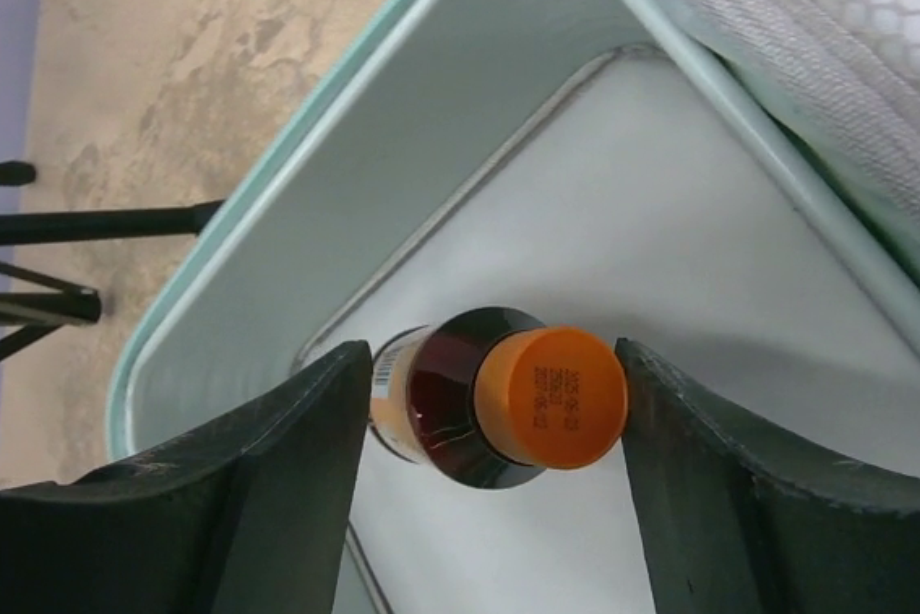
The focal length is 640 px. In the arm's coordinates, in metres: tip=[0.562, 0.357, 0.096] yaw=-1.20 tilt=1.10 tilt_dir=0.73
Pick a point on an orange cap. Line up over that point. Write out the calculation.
Orange cap: pixel (498, 398)
Spot straight below the gripper: (488, 354)
Error right in the image: about 0.021 m
Error up in the image: about -0.007 m
Image right, in the arm's axes = (cos(yaw), sin(yaw)) = (cos(-1.20), sin(-1.20)) = (0.362, -0.932)
Image up, in the arm's axes = (-sin(yaw), cos(yaw)) = (0.932, 0.362)
Move = error right * image right + error up * image up = 0.021 * (0.362, -0.932) + (-0.007) * (0.932, 0.362) = (0.001, -0.022) m
Target = tip + move = (0.562, 0.357) + (0.001, -0.022) = (0.563, 0.335) m
Distance to move = sqrt(0.001^2 + (-0.022)^2) = 0.022 m
Lined up before the move (within 0.02 m)? 0.022 >= 0.02, so no
